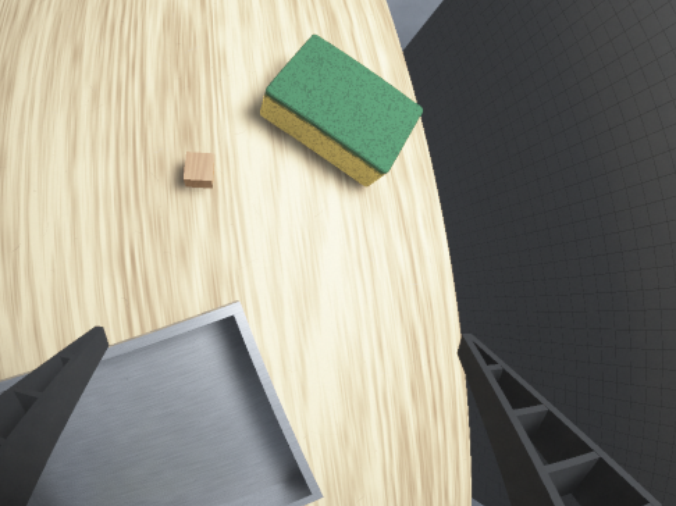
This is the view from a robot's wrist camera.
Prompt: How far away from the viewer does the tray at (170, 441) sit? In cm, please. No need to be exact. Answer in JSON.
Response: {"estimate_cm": 24}

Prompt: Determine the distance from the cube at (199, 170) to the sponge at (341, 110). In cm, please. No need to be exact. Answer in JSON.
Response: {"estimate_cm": 11}

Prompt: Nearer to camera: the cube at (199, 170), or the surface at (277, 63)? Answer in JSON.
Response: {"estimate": "cube at (199, 170)"}

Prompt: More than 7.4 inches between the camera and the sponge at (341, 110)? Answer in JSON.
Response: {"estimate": true}

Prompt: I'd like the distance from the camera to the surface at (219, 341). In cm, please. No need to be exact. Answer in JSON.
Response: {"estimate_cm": 26}

